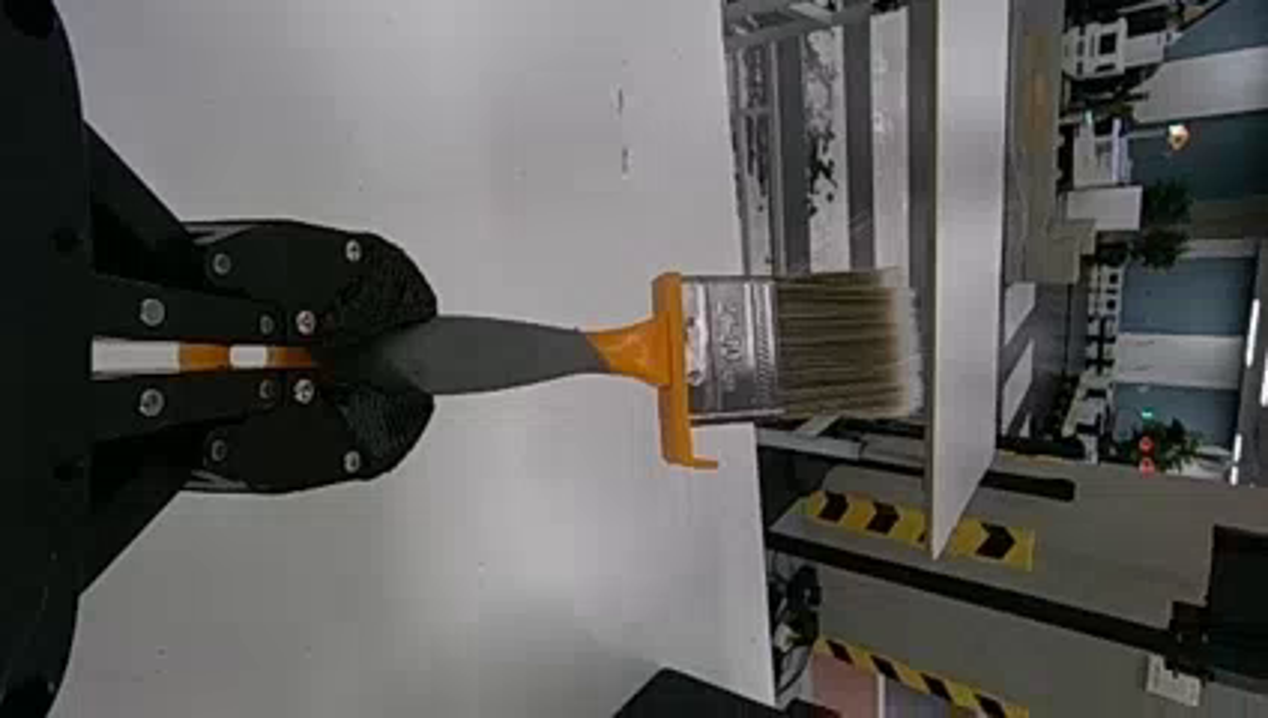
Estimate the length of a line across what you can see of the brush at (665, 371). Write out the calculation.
Actual size ≈ 17.8 cm
Opposite edges: (369, 380), (920, 364)
Size in the image = sqrt((920 - 369)^2 + (380 - 364)^2) = 551 px
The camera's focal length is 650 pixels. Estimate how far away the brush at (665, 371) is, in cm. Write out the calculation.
Depth = focal length * actual size / size in the image = 650 * 17.8 / 551 = 21.0 cm
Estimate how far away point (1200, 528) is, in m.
2.103
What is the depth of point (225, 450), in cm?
13.2
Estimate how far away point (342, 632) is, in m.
0.290
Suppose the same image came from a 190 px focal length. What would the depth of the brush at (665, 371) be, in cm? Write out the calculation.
Depth = focal length * actual size / size in the image = 190 * 17.8 / 551 = 6.1 cm
